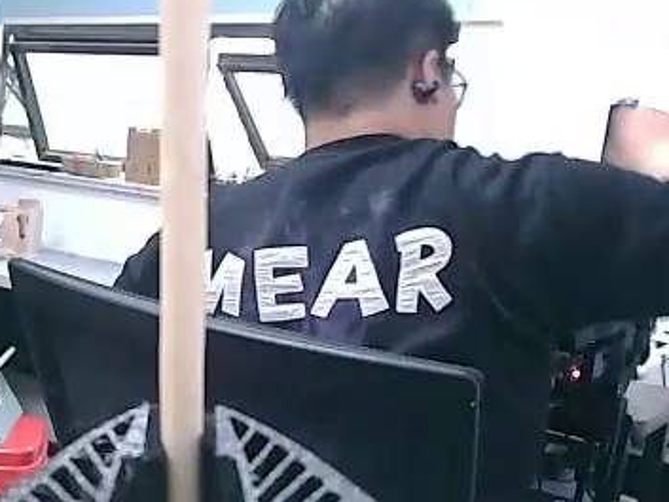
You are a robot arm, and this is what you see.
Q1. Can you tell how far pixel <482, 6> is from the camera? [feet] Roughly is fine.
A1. 6ft

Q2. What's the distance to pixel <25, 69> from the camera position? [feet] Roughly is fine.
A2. 7ft

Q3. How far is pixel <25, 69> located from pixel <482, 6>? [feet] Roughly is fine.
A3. 4ft

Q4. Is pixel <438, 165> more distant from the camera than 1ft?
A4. Yes

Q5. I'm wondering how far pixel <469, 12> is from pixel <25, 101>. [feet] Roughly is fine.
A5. 4ft

